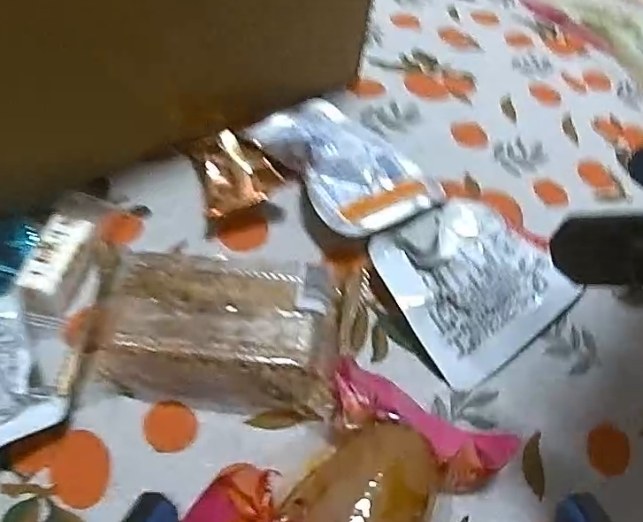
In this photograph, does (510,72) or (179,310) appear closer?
(179,310)

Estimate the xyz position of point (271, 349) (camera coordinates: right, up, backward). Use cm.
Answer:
(-1.6, -2.8, -17.3)

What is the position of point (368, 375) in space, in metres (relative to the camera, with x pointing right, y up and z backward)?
(0.016, -0.039, -0.183)

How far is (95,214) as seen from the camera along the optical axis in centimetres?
21.6

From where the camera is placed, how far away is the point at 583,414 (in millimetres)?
185

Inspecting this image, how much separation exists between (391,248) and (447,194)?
0.056m

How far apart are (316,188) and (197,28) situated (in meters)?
0.087

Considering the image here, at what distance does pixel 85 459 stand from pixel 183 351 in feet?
0.172

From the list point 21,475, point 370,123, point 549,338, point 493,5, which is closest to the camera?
point 21,475

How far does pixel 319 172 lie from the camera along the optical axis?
23.1cm

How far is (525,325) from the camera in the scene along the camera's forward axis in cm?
19.8

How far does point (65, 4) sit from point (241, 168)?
10.1 centimetres

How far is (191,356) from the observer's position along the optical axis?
0.171 meters

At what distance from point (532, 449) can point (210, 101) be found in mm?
205

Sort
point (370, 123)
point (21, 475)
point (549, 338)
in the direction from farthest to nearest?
1. point (370, 123)
2. point (549, 338)
3. point (21, 475)

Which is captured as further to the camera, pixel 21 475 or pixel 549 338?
pixel 549 338

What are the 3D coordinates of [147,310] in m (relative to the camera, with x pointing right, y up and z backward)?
(-0.059, -0.015, -0.178)

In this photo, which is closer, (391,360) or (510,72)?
(391,360)

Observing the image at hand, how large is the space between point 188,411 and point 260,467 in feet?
0.106

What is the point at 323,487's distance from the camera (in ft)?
0.440

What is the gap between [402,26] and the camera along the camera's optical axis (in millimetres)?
344

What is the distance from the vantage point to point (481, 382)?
0.628 feet

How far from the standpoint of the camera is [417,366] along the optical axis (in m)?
0.194
